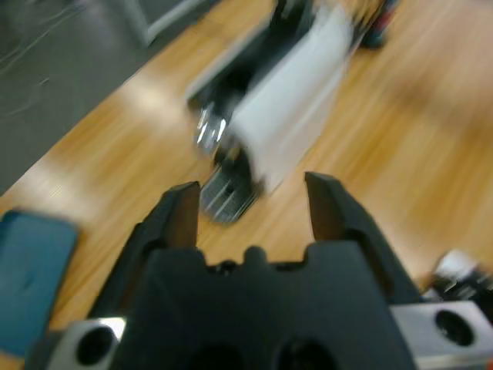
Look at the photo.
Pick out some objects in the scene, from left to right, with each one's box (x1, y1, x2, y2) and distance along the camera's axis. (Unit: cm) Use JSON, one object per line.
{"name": "blue phone case", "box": [0, 210, 78, 357], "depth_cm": 39.5}
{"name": "white and black device", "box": [186, 1, 353, 223], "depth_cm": 21.7}
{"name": "black and white object", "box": [425, 250, 493, 323], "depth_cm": 32.3}

